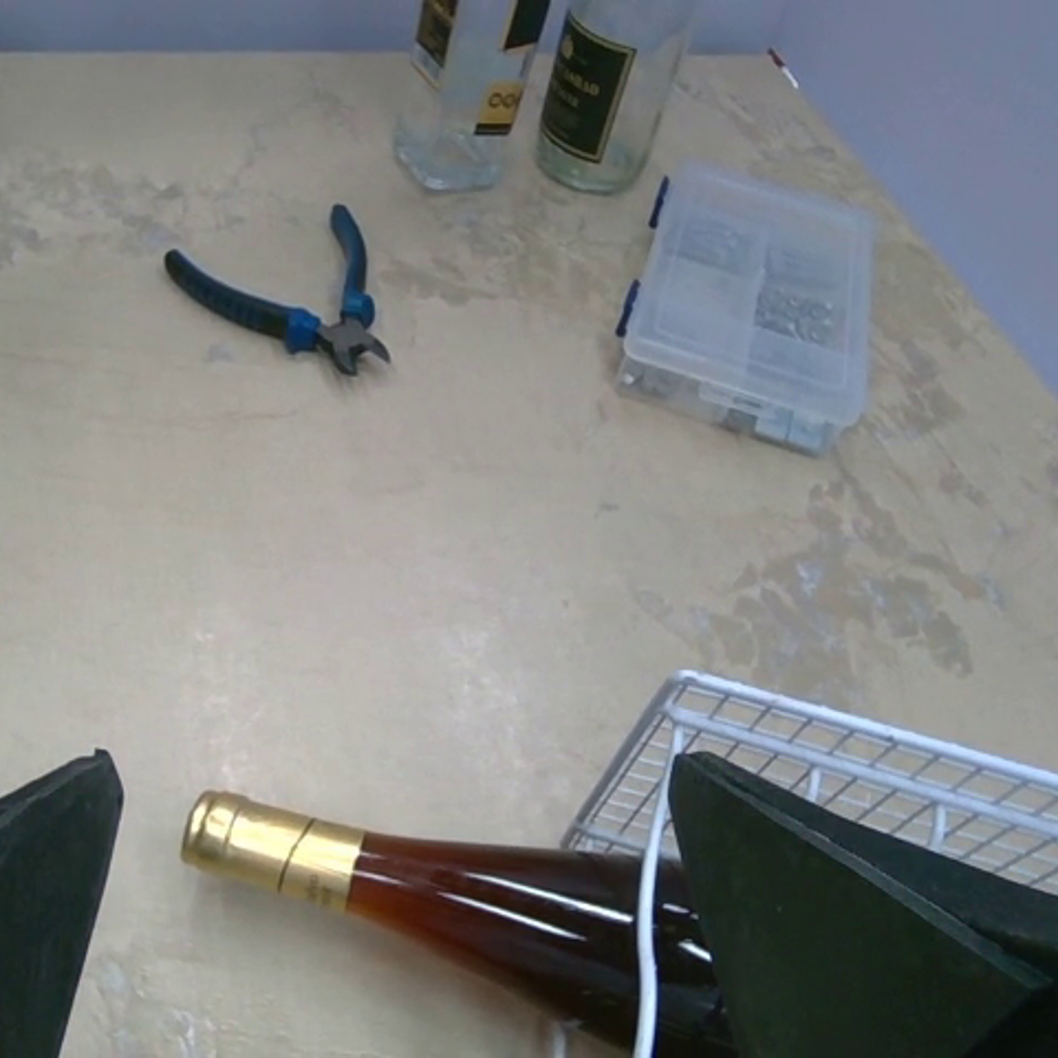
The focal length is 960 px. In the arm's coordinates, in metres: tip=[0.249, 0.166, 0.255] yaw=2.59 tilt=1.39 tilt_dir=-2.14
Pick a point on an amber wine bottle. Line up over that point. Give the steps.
Amber wine bottle: at (455, 878)
Spot straight below the gripper: (311, 1056)
Error right in the picture ≈ 0.045 m
Error up in the picture ≈ 0.047 m
Picture right, in the arm's axes = (cos(yaw), sin(yaw)) = (cos(2.59), sin(2.59)) = (-0.852, 0.524)
Picture up, in the arm's axes = (-sin(yaw), cos(yaw)) = (-0.524, -0.852)
Move = error right × picture right + error up × picture up = 0.045 × (-0.852, 0.524) + 0.047 × (-0.524, -0.852) = (-0.063, -0.016) m
Goal = tip + move = (0.249, 0.166) + (-0.063, -0.016) = (0.186, 0.150) m
Distance to move = √((-0.063)² + (-0.016)²) = 0.065 m
Lined up to begin with (within 0.02 m)? 0.065 ≥ 0.02, so no
